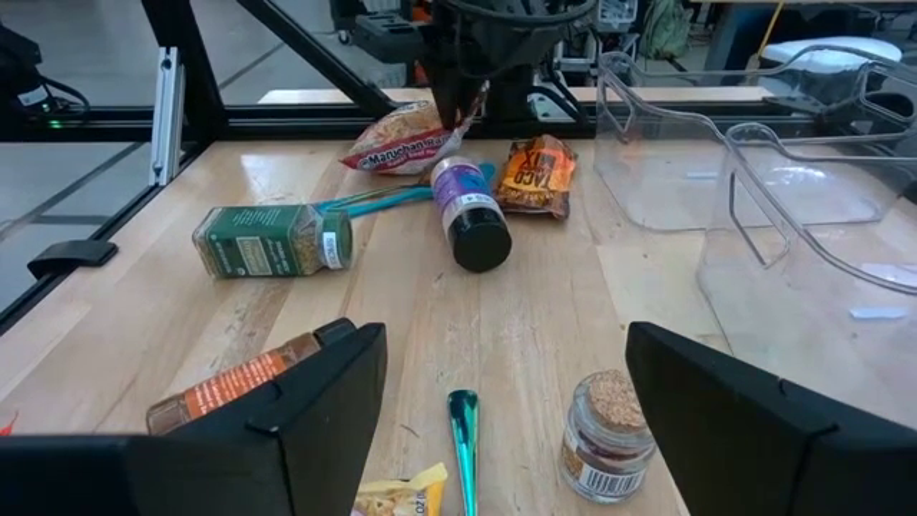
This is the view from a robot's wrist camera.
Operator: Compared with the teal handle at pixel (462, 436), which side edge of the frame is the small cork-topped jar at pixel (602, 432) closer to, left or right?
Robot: right
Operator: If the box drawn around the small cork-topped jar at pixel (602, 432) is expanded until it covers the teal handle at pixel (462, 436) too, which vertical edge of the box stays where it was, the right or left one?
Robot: right
